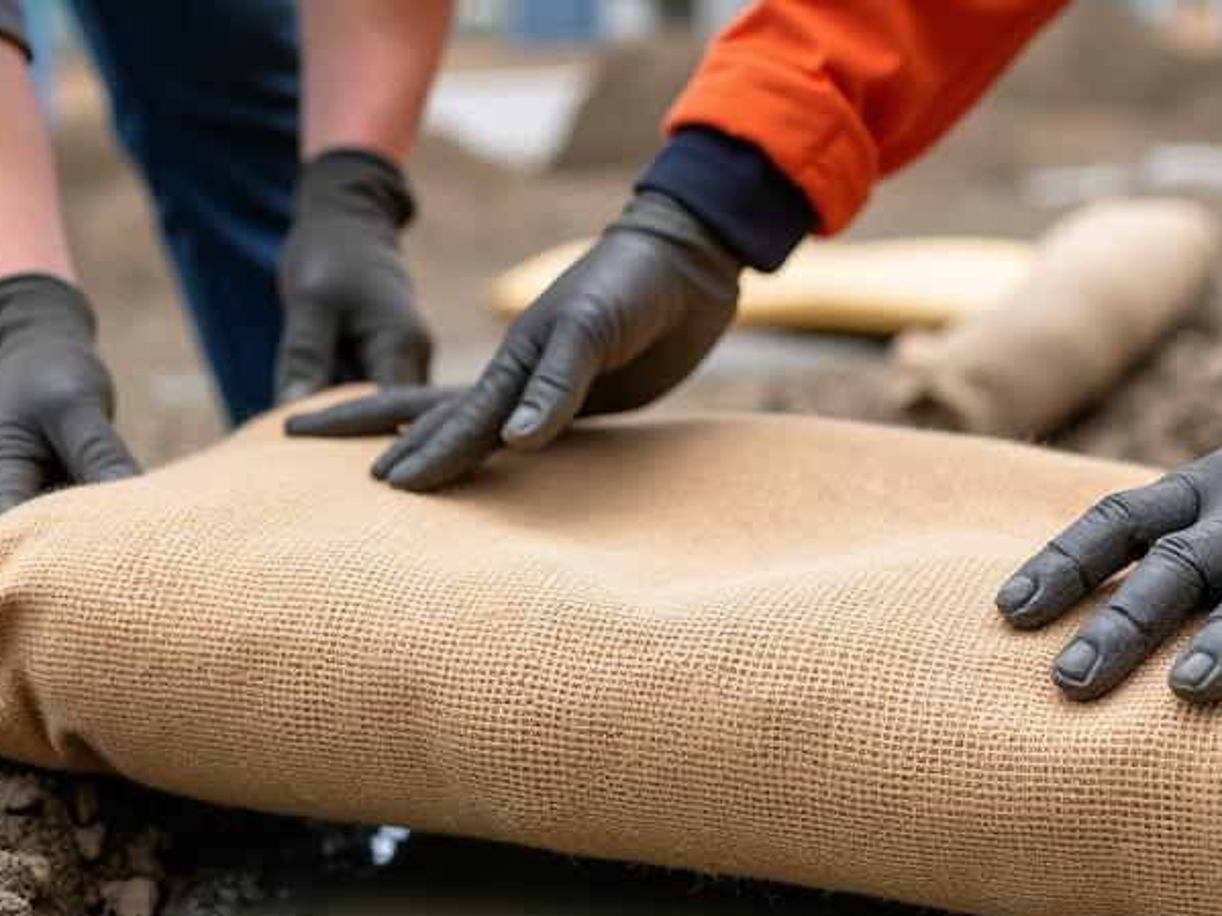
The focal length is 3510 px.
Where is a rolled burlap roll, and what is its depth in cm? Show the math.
Location: (1061, 323)
Endpoints: (894, 419), (1216, 219)
Size in the image = sqrt((1216 - 894)**2 + (419 - 219)**2) = 379 px
Real size ~ 24.4 cm
Depth = focal length * real size / size in the image = 3510 * 24.4 / 379 = 226.0 cm
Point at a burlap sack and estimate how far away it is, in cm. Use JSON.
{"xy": [790, 696], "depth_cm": 129.9}
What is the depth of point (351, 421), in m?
1.519
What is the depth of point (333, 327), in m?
1.665
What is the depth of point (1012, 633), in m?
1.312
